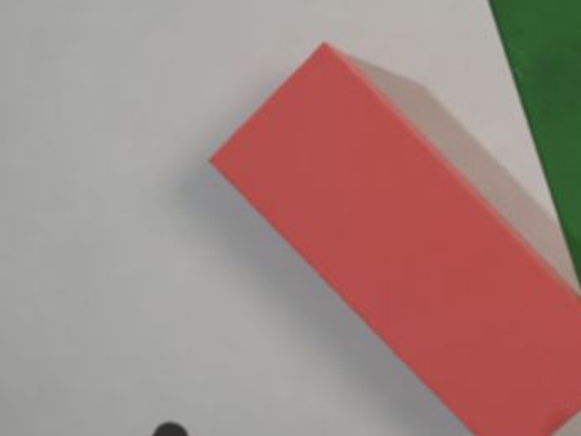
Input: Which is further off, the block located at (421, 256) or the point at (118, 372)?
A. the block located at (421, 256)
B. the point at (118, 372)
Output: B
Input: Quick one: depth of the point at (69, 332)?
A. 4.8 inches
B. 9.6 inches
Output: B
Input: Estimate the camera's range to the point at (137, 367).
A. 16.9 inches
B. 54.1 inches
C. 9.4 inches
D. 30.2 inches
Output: C
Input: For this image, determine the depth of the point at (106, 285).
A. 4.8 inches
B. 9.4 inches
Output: B
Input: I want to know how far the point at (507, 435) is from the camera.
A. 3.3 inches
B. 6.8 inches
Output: B
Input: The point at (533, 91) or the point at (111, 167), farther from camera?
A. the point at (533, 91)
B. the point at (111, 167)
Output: B
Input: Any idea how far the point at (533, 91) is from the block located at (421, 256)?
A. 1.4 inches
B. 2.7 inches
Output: B
